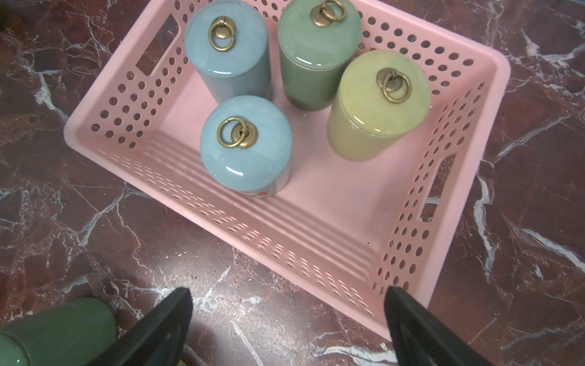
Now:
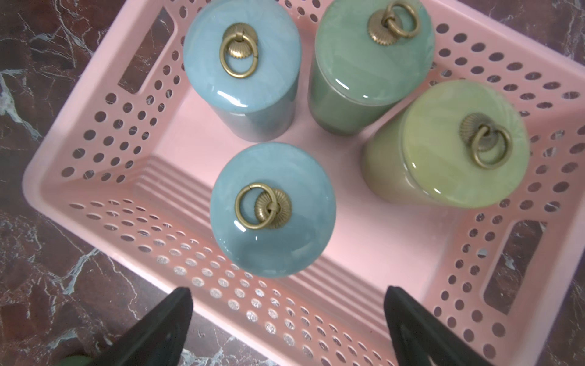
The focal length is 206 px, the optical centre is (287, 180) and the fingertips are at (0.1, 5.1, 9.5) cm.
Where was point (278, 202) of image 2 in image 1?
[247, 128]
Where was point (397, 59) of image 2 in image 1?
[333, 37]
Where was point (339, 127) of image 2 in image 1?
[305, 100]
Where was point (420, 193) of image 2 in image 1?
[358, 133]
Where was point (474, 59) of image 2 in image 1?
[398, 41]
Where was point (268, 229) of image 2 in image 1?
[240, 148]
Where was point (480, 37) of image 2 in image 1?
[397, 24]
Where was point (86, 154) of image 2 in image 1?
[109, 116]
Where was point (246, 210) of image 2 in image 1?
[224, 136]
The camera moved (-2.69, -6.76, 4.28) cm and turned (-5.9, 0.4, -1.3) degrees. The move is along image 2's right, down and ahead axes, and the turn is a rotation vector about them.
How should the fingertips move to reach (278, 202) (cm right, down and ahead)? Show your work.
Same point in image 1: (247, 128)
Lens distortion: small
Corrected for the turn = (247, 128) rotated by (5.9, -0.4, 1.3) degrees = (246, 104)
Parallax in y = 104 - 202 = -98 px
Pixels from centre = 104 - 180 = -76 px
Depth = (focal length * move down - pixels from centre * move ahead) / parallax = (206 * (-6.76) - (-76) * 4.28) / (-98) = (-1392.56 - (-325.28)) / (-98) = -1067.28 / (-98) = 10.9 cm
Right of the camera = (x - centre x) * depth / focal length = (278 - 287) * 10.9 / 206 = -0.5 cm
Down from the camera = (y - centre y) * depth / focal length = (202 - 180) * 10.9 / 206 = 1.2 cm
From the fingertips = (right, down, depth) - fingertips = (-0.5, 1.2, 10.9) - (0.1, 5.1, 9.5) = (-0.6, -3.9, 1.4) cm
Is that point where the fingertips would close? no
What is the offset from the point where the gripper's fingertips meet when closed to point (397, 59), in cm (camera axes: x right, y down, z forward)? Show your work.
Same point in image 1: (333, 37)
Lens distortion: small
Corrected for the turn = (333, 37) rotated by (5.9, -0.4, 1.3) degrees = (339, 5)
Parallax in x = 339 - 397 = -58 px
Pixels from centre = 339 - 287 = 52 px
Depth = (focal length * move right - pixels from centre * move ahead) / parallax = (206 * (-2.69) - 52 * 4.28) / (-58) = (-554.14 - 222.56) / (-58) = -776.7 / (-58) = 13.4 cm
Right of the camera: about 7.2 cm
Down from the camera: about -7.3 cm
From the fingertips = (right, down, depth) - fingertips = (7.2, -7.3, 13.4) - (0.1, 5.1, 9.5) = (7.1, -12.4, 3.9) cm
Is that point where the fingertips would close? no
